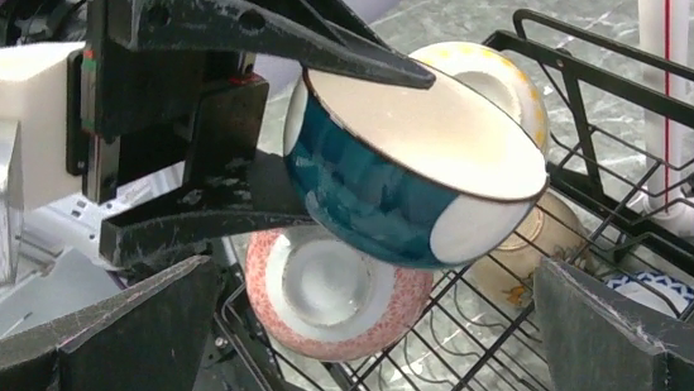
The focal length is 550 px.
Operator: What left-right shift would put the TCP in line with the beige bowl @ (553, 230)? (Unit: meters) Round it. Format: JSON Count right as positive.
Robot: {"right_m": 0.14}
Operator: how far do the fingers have to go forward to get to the beige bowl @ (553, 230)
(Unit: meters) Round it. Format: JSON
Robot: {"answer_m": 0.20}
Operator: Are my fingertips within 0.11 m of the teal bowl @ (415, 163)? Format: JSON
Robot: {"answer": true}
Operator: distance gripper fingertips→the pink-red patterned bowl @ (340, 303)? (Unit: meters) Round it. Format: JSON
Robot: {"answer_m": 0.15}
